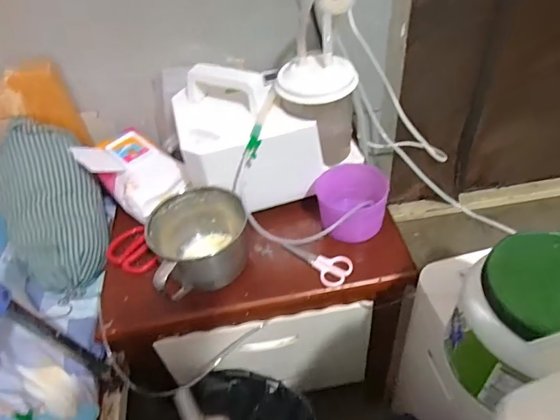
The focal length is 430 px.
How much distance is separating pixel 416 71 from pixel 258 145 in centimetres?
62.0

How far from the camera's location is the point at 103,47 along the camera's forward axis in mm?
751

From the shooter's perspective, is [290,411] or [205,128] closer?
[205,128]

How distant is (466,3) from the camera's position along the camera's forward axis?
36.36 inches

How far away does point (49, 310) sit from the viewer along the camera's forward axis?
2.348 ft

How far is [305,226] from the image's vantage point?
704 mm

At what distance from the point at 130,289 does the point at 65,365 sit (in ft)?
0.461

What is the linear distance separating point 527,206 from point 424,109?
36.8 centimetres

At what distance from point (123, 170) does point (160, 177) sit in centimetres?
5.9

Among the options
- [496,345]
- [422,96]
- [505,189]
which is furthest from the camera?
[505,189]

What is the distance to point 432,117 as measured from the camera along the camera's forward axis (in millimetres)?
1099

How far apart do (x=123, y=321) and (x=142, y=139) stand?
32.0cm

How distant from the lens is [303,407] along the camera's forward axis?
2.245ft

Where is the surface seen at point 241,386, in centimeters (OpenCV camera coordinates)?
(-6.6, 30.7, 74.3)

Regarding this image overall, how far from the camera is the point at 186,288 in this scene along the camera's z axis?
0.603m

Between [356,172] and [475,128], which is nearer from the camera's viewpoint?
[356,172]

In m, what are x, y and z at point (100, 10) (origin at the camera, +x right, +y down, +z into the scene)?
(-0.306, -0.340, 0.727)

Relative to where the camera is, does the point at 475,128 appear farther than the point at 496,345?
Yes

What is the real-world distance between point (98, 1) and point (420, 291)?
0.694m

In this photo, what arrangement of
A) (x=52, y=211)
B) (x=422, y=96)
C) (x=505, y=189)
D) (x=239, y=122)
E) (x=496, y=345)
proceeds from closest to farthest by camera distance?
1. (x=496, y=345)
2. (x=239, y=122)
3. (x=52, y=211)
4. (x=422, y=96)
5. (x=505, y=189)

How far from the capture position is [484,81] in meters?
1.035

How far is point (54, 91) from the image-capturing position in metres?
0.744

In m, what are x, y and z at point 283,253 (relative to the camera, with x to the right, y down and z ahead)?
(0.005, 0.068, 0.668)
